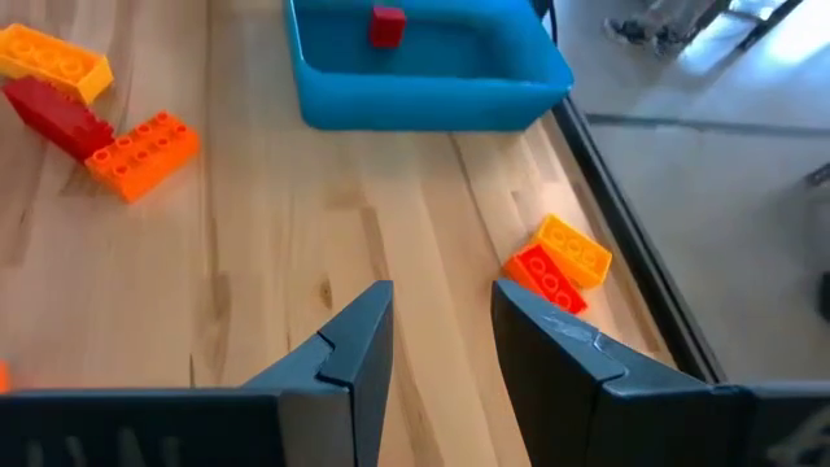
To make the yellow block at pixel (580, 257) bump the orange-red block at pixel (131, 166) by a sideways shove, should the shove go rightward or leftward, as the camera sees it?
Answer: Leftward.
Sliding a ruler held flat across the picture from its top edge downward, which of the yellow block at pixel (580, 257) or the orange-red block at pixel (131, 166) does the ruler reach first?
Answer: The orange-red block.
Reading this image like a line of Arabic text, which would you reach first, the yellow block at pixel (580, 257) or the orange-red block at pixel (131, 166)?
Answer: The yellow block.
